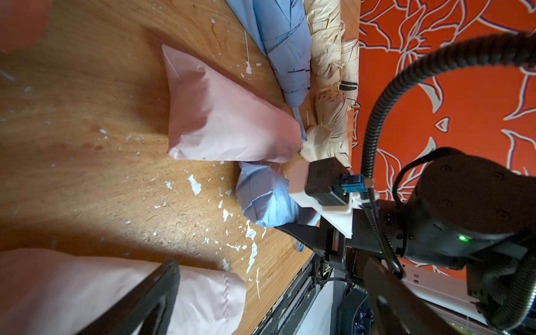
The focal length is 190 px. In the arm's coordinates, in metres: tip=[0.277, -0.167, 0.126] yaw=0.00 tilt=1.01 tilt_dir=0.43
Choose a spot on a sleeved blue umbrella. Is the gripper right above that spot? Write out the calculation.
Sleeved blue umbrella: at (272, 20)
Going straight down, the gripper lands at: (163, 217)
Error right in the picture ≈ 0.109 m
Error up in the picture ≈ 0.182 m
Picture right, in the arm's axes = (cos(yaw), sin(yaw)) = (cos(0.00), sin(0.00)) = (1.000, 0.000)
Picture up, in the arm's axes = (-sin(yaw), cos(yaw)) = (0.000, 1.000)
Move = error right × picture right + error up × picture up = 0.109 × (1.000, 0.000) + 0.182 × (0.000, 1.000) = (0.109, 0.182) m
New position = tip + move = (0.277, -0.167) + (0.109, 0.182) = (0.386, 0.015) m
Length of the move = √(0.109² + 0.182²) = 0.212 m
Lined up (within 0.02 m)? 0.212 ≥ 0.02, so no
